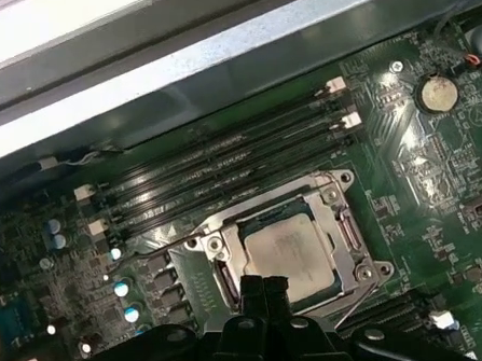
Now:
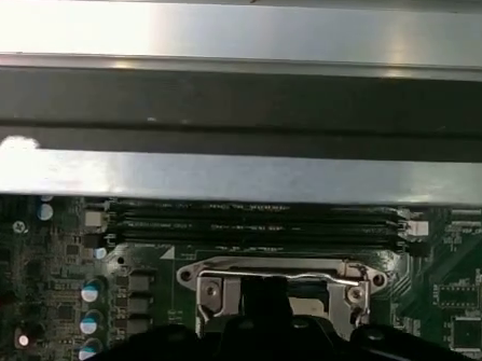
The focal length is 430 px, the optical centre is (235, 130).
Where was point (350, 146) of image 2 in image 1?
[152, 51]
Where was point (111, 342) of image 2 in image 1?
[157, 322]
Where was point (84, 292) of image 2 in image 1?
[117, 290]
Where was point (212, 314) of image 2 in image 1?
[224, 263]
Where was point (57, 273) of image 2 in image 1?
[91, 286]
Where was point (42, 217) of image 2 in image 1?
[58, 246]
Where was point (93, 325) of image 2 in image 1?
[135, 313]
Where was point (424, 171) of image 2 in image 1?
[202, 46]
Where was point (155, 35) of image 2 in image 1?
hidden
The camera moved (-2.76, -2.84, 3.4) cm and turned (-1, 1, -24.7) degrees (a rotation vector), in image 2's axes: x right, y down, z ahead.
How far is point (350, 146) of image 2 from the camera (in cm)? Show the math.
Same point in image 1: (152, 51)
Lens distortion: small
Corrected for the turn = (152, 51) rotated by (1, -1, 24.7) degrees = (187, 14)
Parallax in x = 187 - 350 = -163 px
Pixels from centre = 187 - 235 = -48 px
Depth = (focal length * move right - pixels from centre * move ahead) / parallax = (430 * (-2.76) - (-48) * 3.4) / (-163) = (-1186.8 - (-163.2)) / (-163) = -1023.6 / (-163) = 6.3 cm
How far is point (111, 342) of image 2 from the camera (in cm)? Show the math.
Same point in image 1: (157, 322)
Lens distortion: small
Corrected for the turn = (157, 322) rotated by (1, -1, 24.7) degrees = (79, 263)
Parallax in y = 263 - 342 = -79 px
Pixels from centre = 263 - 130 = 133 px
Depth = (focal length * move down - pixels from centre * move ahead) / parallax = (430 * (-2.84) - 133 * 3.4) / (-79) = (-1221.2 - 452.2) / (-79) = -1673.4 / (-79) = 21.2 cm
